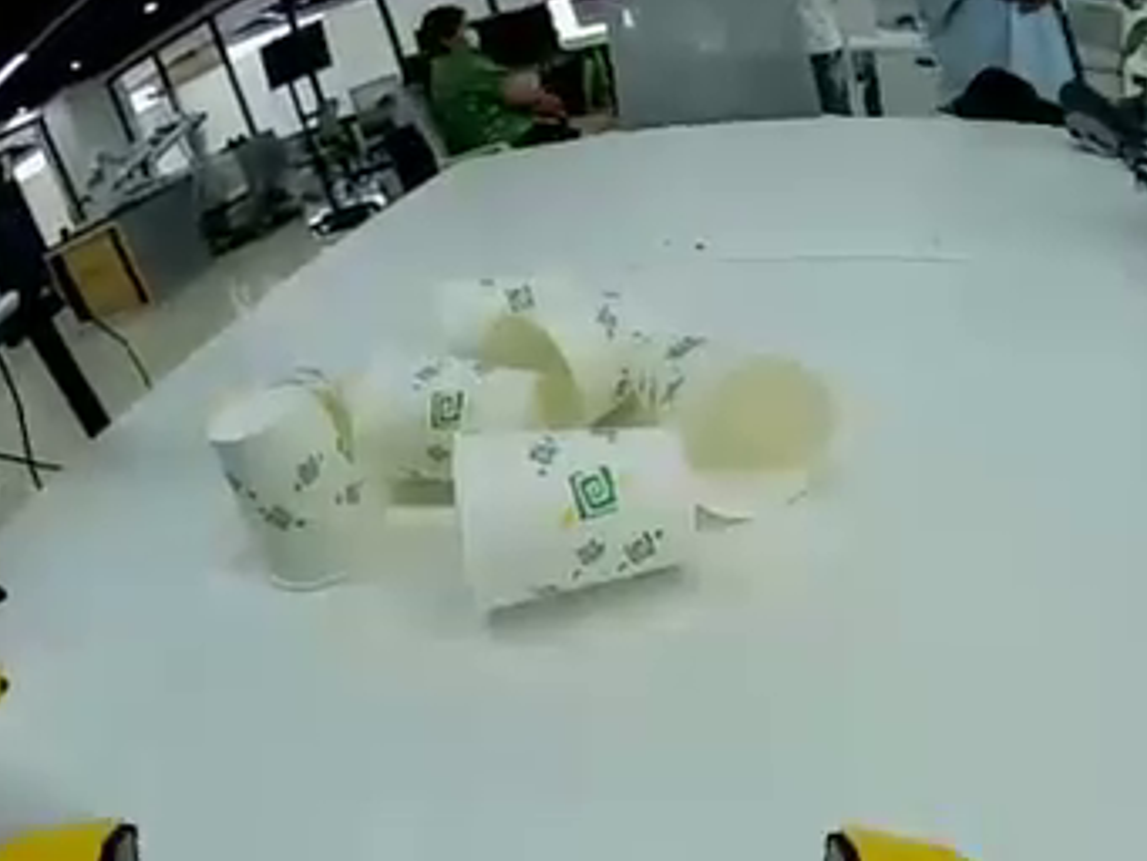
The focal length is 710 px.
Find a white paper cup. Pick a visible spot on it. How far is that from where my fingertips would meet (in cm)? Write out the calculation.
Where the fingertips would meet: at (535, 778), depth ≈ 12.8 cm
White paper cup: at (563, 509), depth ≈ 24.6 cm
Ahead = object depth − fingertip depth = 24.6 − 12.8 = 11.8 cm
Right of the fingertips ≈ 1.9 cm
Down from the fingertips ≈ -4.9 cm
Distance = √(ahead² + right² + down²) = √(11.8² + 1.9² + (-4.9)²) = 12.9 cm
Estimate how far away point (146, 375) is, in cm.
315.7
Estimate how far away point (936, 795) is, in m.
0.17
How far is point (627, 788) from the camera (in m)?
0.21
